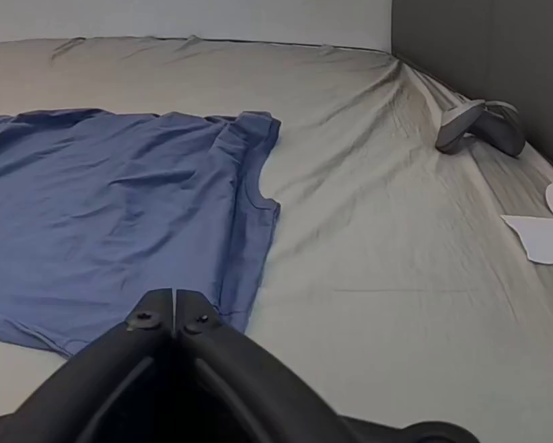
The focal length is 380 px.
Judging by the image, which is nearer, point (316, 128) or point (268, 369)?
point (268, 369)

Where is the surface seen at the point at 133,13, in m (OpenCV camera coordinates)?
(-0.544, -0.819, 1.270)

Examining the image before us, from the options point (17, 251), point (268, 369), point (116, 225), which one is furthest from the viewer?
point (116, 225)

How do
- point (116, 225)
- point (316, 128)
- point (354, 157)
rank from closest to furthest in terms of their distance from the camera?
point (116, 225)
point (354, 157)
point (316, 128)

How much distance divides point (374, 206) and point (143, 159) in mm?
314

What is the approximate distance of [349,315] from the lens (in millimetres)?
333

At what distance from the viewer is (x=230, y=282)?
0.351 meters

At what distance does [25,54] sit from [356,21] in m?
1.282

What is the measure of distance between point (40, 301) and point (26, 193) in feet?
0.647

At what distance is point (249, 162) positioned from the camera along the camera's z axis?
52.6 cm

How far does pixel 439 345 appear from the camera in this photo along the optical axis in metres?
0.309

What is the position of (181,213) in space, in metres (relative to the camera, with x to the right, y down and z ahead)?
(-0.105, -0.008, 0.417)

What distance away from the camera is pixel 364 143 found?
0.625 meters

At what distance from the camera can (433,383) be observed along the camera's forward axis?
0.279 metres

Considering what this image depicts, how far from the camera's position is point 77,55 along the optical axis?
3.463ft

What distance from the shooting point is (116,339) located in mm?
83

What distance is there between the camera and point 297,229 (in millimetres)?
424

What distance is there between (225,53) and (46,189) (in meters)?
0.905

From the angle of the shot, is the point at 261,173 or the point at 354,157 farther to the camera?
the point at 354,157

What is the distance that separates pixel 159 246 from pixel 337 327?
0.187 metres

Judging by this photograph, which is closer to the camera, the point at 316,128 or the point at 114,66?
the point at 316,128

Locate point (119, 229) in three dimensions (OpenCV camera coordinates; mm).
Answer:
(-166, 12, 387)

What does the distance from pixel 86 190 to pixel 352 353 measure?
36.1 centimetres
